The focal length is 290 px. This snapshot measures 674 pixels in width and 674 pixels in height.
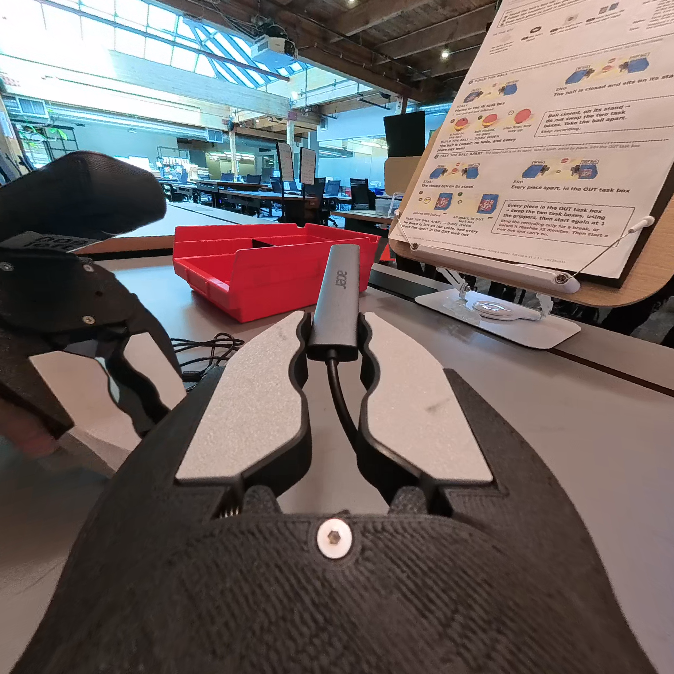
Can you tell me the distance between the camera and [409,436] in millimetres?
73

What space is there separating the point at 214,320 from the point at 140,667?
0.40 meters

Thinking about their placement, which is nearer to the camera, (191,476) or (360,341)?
(191,476)

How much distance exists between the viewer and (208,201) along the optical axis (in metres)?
4.88

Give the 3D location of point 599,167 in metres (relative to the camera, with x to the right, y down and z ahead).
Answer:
(0.295, -0.190, 0.332)

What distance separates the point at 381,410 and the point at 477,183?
448 mm

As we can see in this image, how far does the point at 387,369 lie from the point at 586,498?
20.9 centimetres

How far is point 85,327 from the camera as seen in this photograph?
0.17 meters

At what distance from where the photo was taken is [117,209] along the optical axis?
0.450 feet

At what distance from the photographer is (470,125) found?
439 millimetres

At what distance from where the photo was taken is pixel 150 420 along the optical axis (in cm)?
19.2

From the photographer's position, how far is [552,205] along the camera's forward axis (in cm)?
35.1

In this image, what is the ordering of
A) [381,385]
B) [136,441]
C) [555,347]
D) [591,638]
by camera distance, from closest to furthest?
[591,638]
[381,385]
[136,441]
[555,347]

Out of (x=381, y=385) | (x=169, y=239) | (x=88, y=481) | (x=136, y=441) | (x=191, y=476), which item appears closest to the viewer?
(x=191, y=476)

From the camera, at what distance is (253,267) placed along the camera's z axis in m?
0.37

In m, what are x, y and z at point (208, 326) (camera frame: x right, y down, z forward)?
(-0.171, -0.014, 0.389)

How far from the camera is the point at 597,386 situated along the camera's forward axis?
32.4 cm

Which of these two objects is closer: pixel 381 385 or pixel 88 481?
pixel 381 385

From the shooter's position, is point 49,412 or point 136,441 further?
point 136,441

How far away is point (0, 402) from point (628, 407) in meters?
0.48

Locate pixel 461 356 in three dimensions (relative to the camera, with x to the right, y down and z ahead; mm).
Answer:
(154, 25, 363)

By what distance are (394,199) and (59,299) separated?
2.21 metres

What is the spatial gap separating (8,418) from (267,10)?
6677 millimetres
